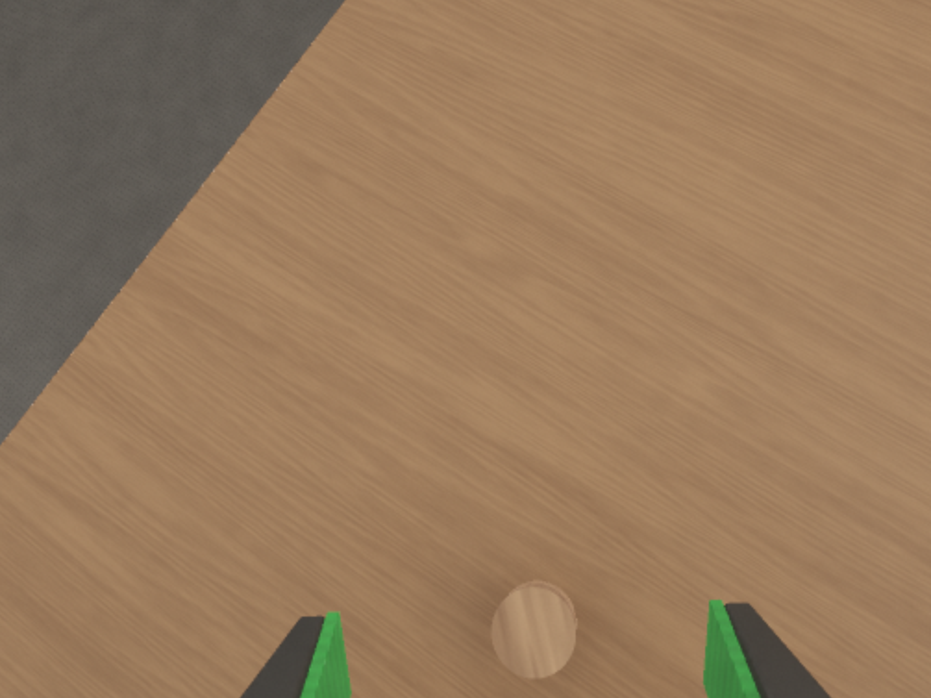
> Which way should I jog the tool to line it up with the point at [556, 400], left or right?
Right.
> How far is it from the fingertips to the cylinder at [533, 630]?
11 centimeters.
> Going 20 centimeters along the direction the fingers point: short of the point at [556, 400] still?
Nope.
